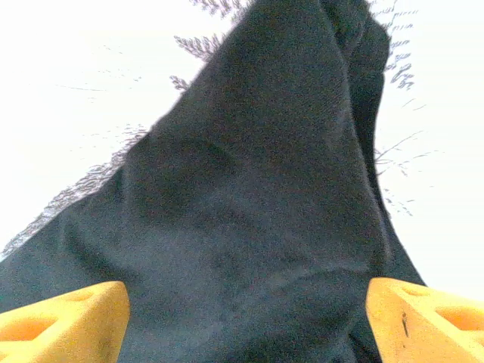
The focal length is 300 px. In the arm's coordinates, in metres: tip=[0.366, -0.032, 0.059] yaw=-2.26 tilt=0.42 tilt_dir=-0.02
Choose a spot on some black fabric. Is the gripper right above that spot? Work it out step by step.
Black fabric: at (240, 223)
Spot straight below the gripper: (269, 253)
Error right in the picture: about -0.014 m
Error up in the picture: about 0.012 m
Picture right, in the arm's axes = (cos(yaw), sin(yaw)) = (cos(-2.26), sin(-2.26)) = (-0.636, -0.772)
Picture up, in the arm's axes = (-sin(yaw), cos(yaw)) = (0.772, -0.636)
Move = error right * picture right + error up * picture up = -0.014 * (-0.636, -0.772) + 0.012 * (0.772, -0.636) = (0.018, 0.003) m
Target = tip + move = (0.366, -0.032) + (0.018, 0.003) = (0.384, -0.029) m
Distance to move = sqrt(0.018^2 + 0.003^2) = 0.018 m
Lined up (within 0.02 m)? 0.018 < 0.02, so yes
